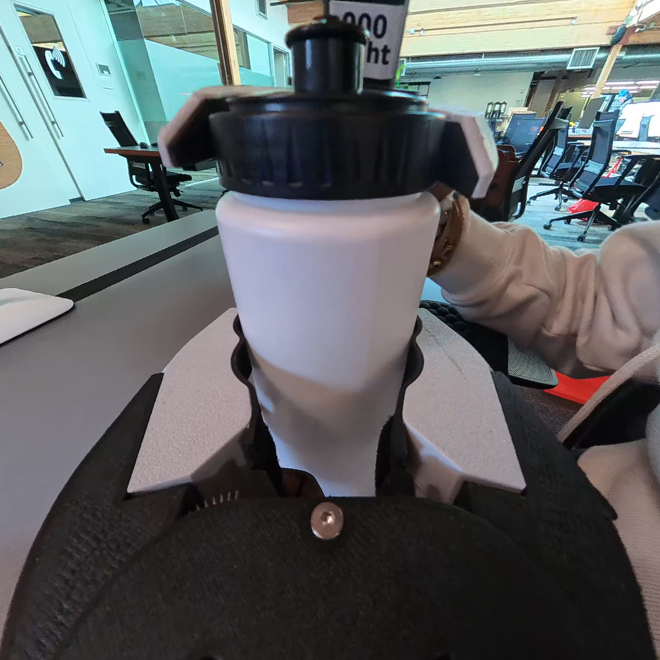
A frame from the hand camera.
Need depth of the spot at pixel (x=49, y=225) from the camera. I need it in metres. 3.05
How distant is the spot at pixel (x=307, y=444) from the spot at pixel (x=504, y=197), in metres? 2.02
I want to know how far the spot at pixel (x=504, y=197) is from the camera. I need it in metres. 1.63
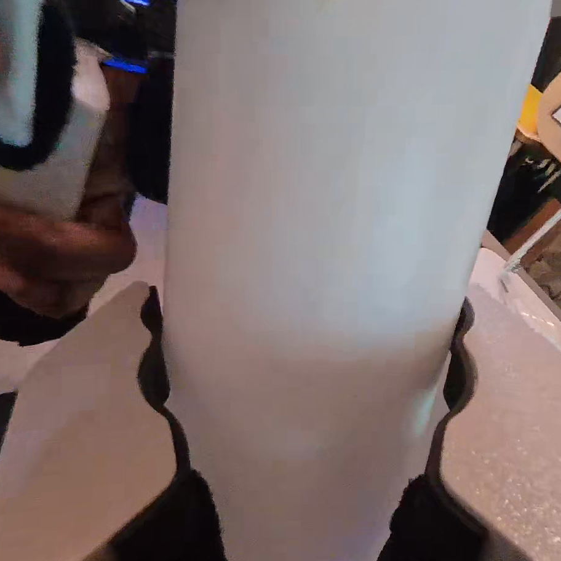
Need depth of the spot at pixel (x=346, y=201) from the camera. I need it in metres. 0.08
How distant is the spot at pixel (x=357, y=208) from the spot at pixel (x=139, y=506), in metres? 0.05
I want to know how far the spot at pixel (x=270, y=552) is from the camera. I need it in metres. 0.11
